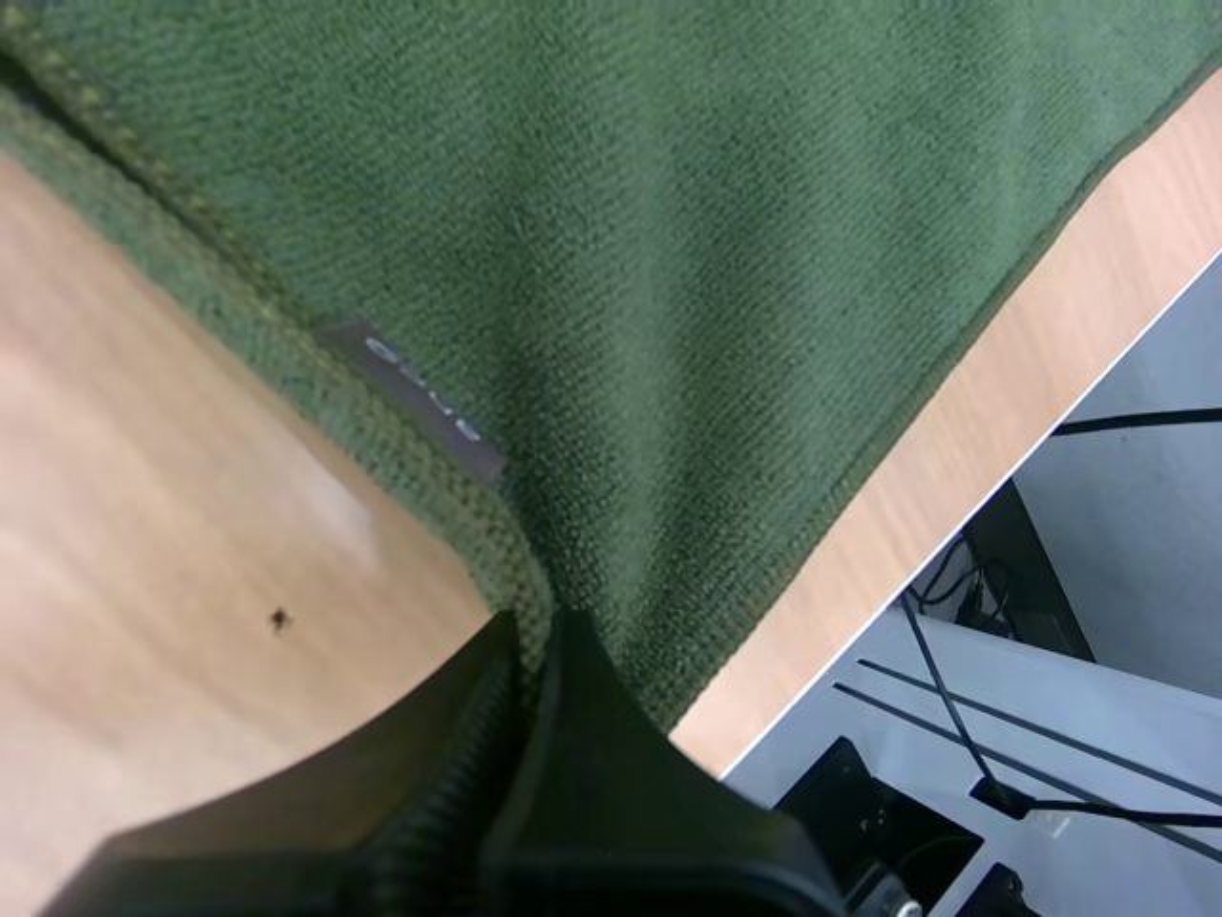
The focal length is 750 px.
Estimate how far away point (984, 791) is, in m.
0.588
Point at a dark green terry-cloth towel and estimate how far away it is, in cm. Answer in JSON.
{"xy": [684, 243], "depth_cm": 15.4}
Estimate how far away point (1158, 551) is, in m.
1.004
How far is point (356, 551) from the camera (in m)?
0.131
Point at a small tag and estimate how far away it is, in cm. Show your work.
Location: (354, 335)
Edges: (337, 323), (500, 476)
Size in the image = sqrt((500 - 337)^2 + (476 - 323)^2) = 224 px
True size: about 3.8 cm
Distance from the camera = focal length * true size / size in the image = 750 * 3.8 / 224 = 12.7 cm
